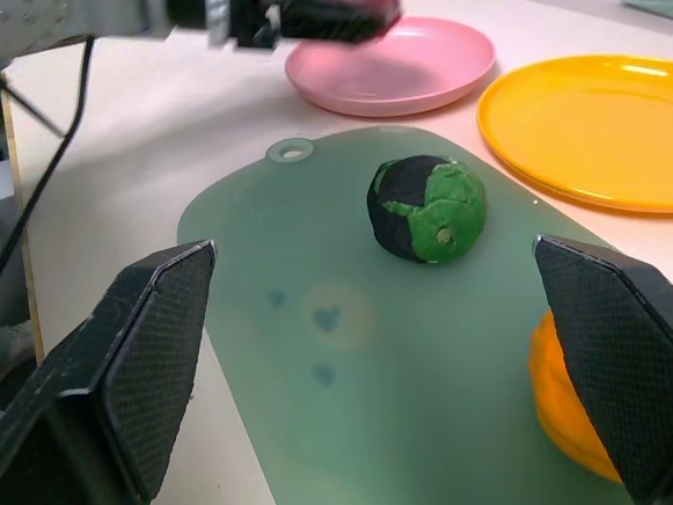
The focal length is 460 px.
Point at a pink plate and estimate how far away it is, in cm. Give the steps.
Position in the image: (429, 61)
Opposite edges: (299, 93), (492, 45)
Size in pixels = sqrt((492 - 299)**2 + (93 - 45)**2) = 199 px
True size ~ 18.1 cm
Distance = focal length * true size / size in pixels = 460 * 18.1 / 199 = 41.8 cm
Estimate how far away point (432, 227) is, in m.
0.226
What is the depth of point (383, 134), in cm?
36.2
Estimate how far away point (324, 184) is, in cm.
32.0
